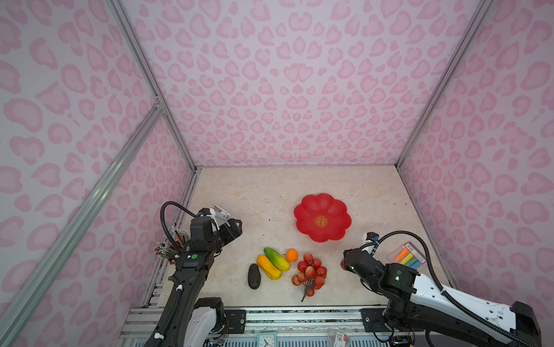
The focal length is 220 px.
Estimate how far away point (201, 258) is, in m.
0.57
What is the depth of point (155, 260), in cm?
93.6
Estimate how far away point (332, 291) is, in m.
0.81
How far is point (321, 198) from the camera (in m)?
1.03
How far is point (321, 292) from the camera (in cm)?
81.0
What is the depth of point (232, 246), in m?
0.93
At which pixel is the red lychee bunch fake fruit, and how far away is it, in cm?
(311, 274), 76.6 cm
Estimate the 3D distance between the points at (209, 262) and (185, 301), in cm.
11.4
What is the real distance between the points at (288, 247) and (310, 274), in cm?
18.7
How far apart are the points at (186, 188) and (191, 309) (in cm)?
81.9
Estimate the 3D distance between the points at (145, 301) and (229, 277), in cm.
33.8
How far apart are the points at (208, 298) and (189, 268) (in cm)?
20.4
